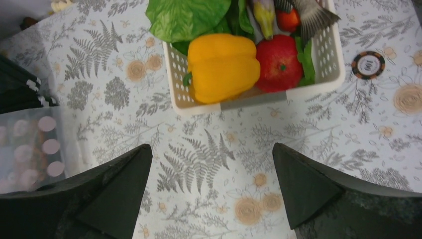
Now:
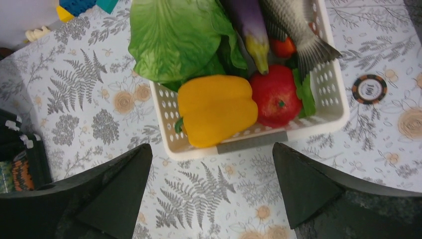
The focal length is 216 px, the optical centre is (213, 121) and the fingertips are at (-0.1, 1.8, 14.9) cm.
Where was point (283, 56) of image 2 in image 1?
[288, 29]
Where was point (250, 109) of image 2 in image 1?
[253, 66]
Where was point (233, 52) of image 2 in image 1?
[241, 16]
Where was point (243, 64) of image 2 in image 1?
[250, 29]
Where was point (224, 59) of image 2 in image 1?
[232, 25]
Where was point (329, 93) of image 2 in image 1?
[328, 61]
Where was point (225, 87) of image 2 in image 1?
[232, 44]
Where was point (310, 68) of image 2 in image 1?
[311, 35]
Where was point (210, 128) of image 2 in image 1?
[216, 84]
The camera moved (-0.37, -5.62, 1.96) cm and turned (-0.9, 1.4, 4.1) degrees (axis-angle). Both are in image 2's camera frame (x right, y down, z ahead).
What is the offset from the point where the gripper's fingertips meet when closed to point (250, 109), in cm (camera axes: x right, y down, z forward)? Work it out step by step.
Same point in image 1: (253, 66)
Lens distortion: small
With the camera's turn undone = (253, 66) rotated by (0.9, -1.4, -4.1) degrees = (244, 60)
Disparity in y = 60 − 109 = -49 px
Pixels from centre = 60 − 121 = -61 px
Depth = (focal length × move down − pixels from centre × move ahead) / disparity = (216 × (-5.62) − (-61) × 1.96) / (-49) = (-1213.92 − (-119.56)) / (-49) = -1094.36 / (-49) = 22.3 cm
Right of the camera = (x − centre x) × depth / focal length = (250 − 213) × 22.3 / 216 = 3.8 cm
Down from the camera = (y − centre y) × depth / focal length = (109 − 121) × 22.3 / 216 = -1.2 cm
From the fingertips = (right, down, depth) − fingertips = (3.8, -1.2, 22.3) − (-0.1, 1.8, 14.9) = (3.9, -3.0, 7.4) cm
If I closed now, would that point be between the fingertips? no
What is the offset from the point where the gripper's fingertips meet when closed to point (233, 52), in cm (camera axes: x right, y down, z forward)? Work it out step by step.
Same point in image 1: (241, 16)
Lens distortion: small
With the camera's turn undone = (241, 16) rotated by (0.9, -1.4, -4.1) degrees = (228, 10)
Disparity in y = 10 − 52 = -42 px
Pixels from centre = 10 − 121 = -111 px
Depth = (focal length × move down − pixels from centre × move ahead) / disparity = (216 × (-5.62) − (-111) × 1.96) / (-42) = (-1213.92 − (-217.56)) / (-42) = -996.36 / (-42) = 23.7 cm
Right of the camera = (x − centre x) × depth / focal length = (233 − 213) × 23.7 / 216 = 2.2 cm
Down from the camera = (y − centre y) × depth / focal length = (52 − 121) × 23.7 / 216 = -7.6 cm
From the fingertips = (right, down, depth) − fingertips = (2.2, -7.6, 23.7) − (-0.1, 1.8, 14.9) = (2.3, -9.4, 8.8) cm
If I closed now, would that point be between the fingertips? no
